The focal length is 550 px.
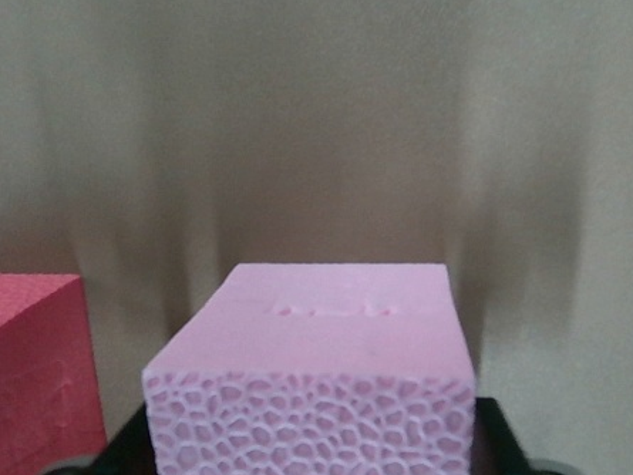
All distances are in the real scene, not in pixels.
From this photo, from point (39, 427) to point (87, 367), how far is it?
25 mm

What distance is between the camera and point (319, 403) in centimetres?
10.7

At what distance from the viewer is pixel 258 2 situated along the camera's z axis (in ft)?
0.461

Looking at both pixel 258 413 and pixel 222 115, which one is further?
pixel 222 115

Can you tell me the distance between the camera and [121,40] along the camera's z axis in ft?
0.486

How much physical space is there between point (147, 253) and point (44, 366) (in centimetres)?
4.0

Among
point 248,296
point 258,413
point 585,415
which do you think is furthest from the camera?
point 585,415

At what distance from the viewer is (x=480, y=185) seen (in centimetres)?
14.6

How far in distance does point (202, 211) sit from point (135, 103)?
34 mm

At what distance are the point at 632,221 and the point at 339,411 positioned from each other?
96 millimetres

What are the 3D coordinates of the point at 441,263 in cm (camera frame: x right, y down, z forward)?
(3.5, 0.7, 15.3)

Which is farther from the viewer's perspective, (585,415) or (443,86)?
(585,415)

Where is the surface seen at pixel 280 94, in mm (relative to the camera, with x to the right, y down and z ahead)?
(-9, -38, 146)

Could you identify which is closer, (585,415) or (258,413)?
(258,413)

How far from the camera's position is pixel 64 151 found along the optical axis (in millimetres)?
159

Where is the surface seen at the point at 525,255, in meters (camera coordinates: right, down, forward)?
(0.058, 0.005, 0.149)

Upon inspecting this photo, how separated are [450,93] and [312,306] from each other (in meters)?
0.065

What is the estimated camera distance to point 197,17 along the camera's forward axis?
5.66 inches

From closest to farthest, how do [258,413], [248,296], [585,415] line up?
[258,413] < [248,296] < [585,415]

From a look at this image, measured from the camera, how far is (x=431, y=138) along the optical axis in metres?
0.144

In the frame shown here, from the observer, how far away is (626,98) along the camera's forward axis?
0.134m

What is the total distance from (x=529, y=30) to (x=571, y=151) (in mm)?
33

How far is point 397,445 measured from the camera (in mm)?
108
